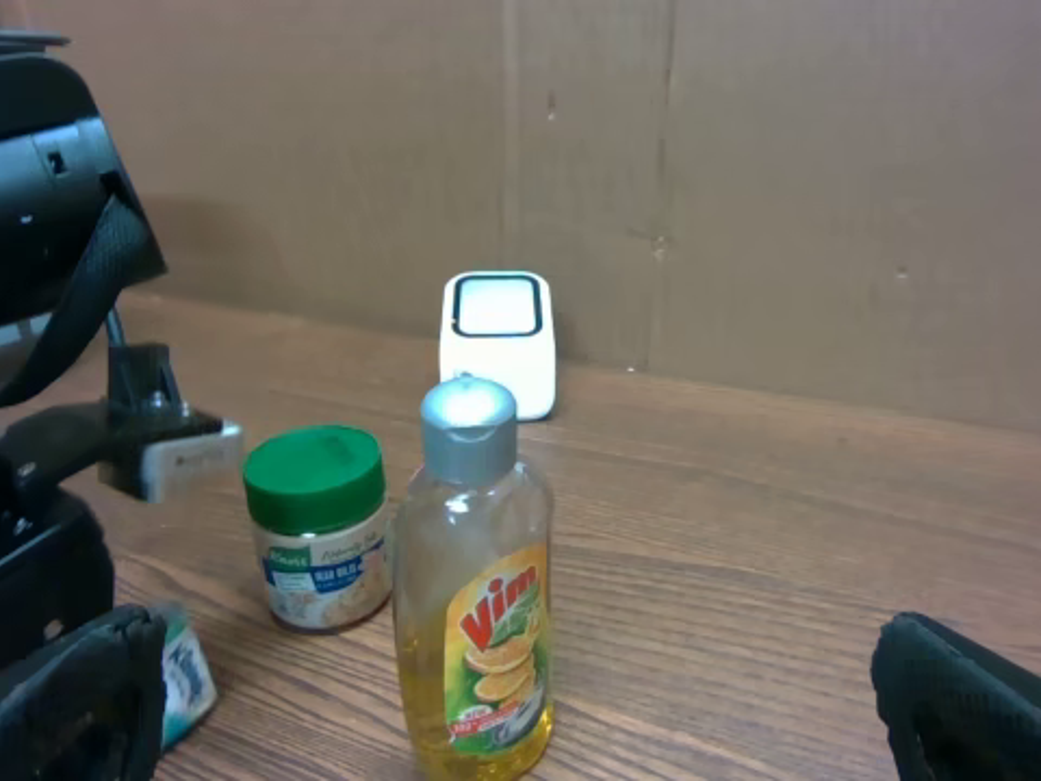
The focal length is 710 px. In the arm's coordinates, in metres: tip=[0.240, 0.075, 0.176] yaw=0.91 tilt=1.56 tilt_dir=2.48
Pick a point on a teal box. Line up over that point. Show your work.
Teal box: at (181, 673)
Where the gripper would land: below the image
Error right in the image ≈ -0.147 m
Error up in the image ≈ 0.138 m
Image right, in the arm's axes = (cos(yaw), sin(yaw)) = (cos(0.91), sin(0.91)) = (0.614, 0.790)
Image up, in the arm's axes = (-sin(yaw), cos(yaw)) = (-0.790, 0.614)
Move = error right × image right + error up × image up = -0.147 × (0.614, 0.790) + 0.138 × (-0.790, 0.614) = (-0.199, -0.031) m
Goal = tip + move = (0.240, 0.075) + (-0.199, -0.031) = (0.041, 0.044) m
Distance to move = √((-0.199)² + (-0.031)²) = 0.201 m
Lined up before the move (within 0.02 m)? 0.201 ≥ 0.02, so no
